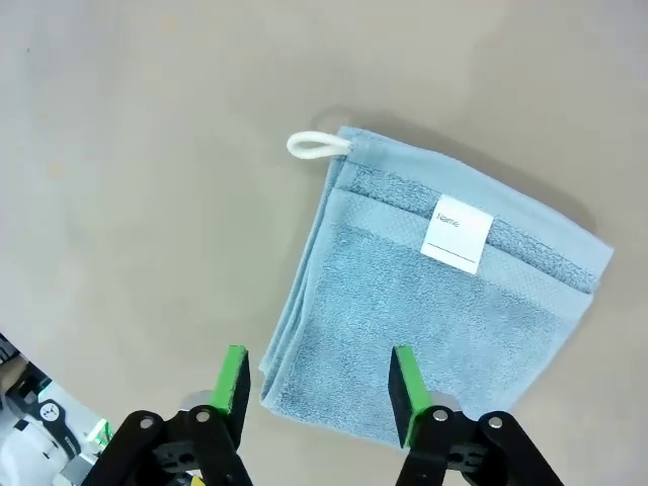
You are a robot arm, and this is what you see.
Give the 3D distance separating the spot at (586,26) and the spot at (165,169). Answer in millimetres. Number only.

266

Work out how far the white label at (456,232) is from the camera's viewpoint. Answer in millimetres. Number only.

184

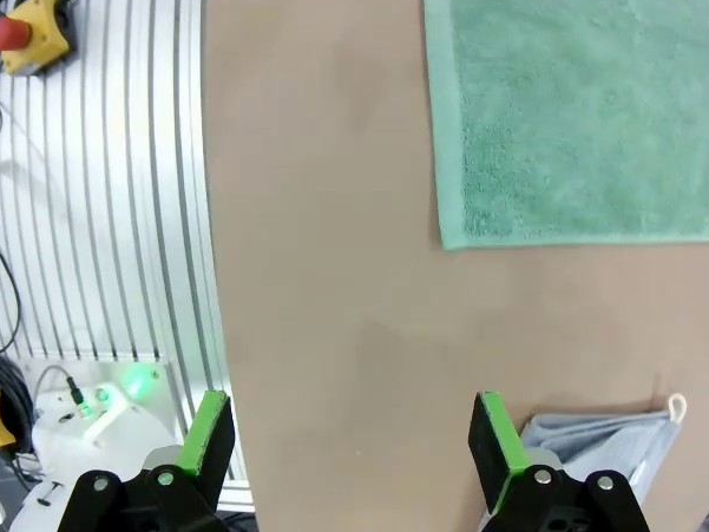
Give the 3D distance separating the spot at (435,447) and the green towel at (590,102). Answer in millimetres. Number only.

290

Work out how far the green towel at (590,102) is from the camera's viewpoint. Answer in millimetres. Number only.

258

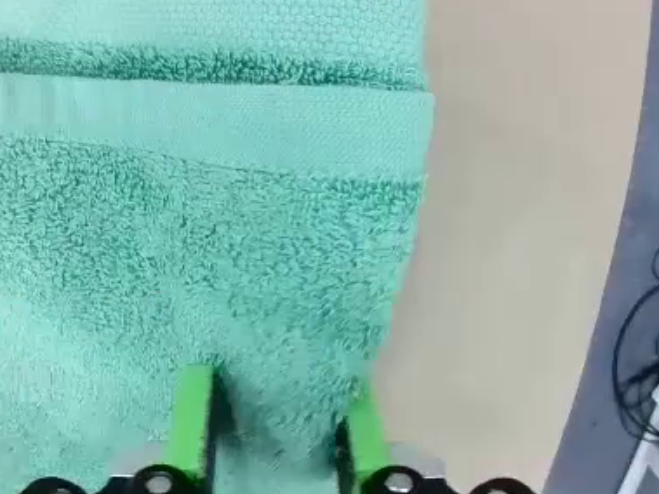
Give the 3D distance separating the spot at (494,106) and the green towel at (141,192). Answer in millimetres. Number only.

131

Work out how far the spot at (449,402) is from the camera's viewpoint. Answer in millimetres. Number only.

269

